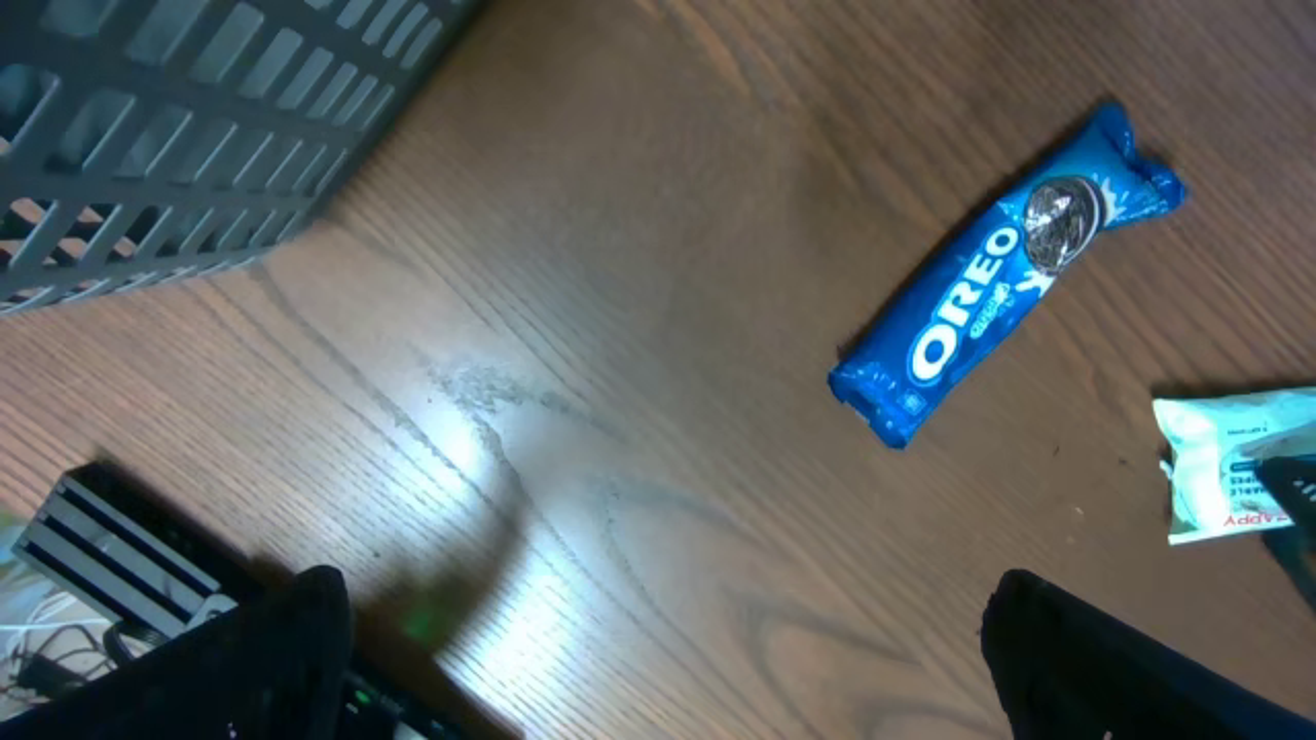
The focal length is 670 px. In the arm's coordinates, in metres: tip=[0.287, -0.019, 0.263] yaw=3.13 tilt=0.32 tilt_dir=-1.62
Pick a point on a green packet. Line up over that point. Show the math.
Green packet: pixel (1236, 430)
Spot straight below the gripper: (654, 364)
Error right in the image ≈ 0.312 m
Error up in the image ≈ -0.030 m
Image right, in the arm's axes = (cos(yaw), sin(yaw)) = (cos(3.13), sin(3.13)) = (-1.000, 0.012)
Image up, in the arm's axes = (-sin(yaw), cos(yaw)) = (-0.012, -1.000)
Move = error right × image right + error up × image up = 0.312 × (-1.000, 0.012) + (-0.030) × (-0.012, -1.000) = (-0.312, 0.034) m
New position = tip + move = (0.287, -0.019) + (-0.312, 0.034) = (-0.025, 0.015) m
Length of the move = √((-0.312)² + 0.034²) = 0.314 m
Lined up already (within 0.02 m)? 0.314 ≥ 0.02, so no
